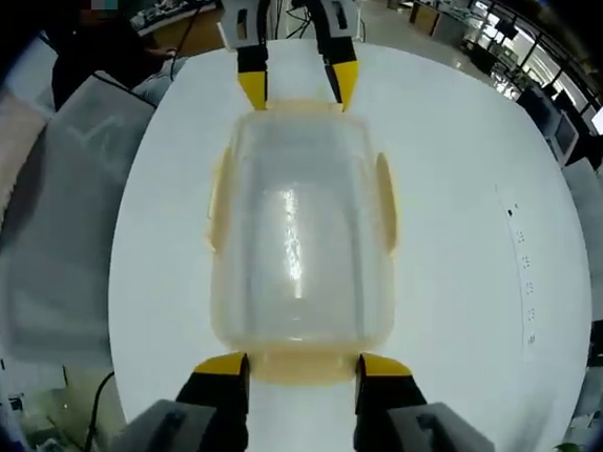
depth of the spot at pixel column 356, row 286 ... 6.8 inches
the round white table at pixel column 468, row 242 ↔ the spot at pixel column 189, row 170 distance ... 14.2 inches
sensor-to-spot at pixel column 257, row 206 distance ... 7.6 inches
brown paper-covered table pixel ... No brown paper-covered table visible
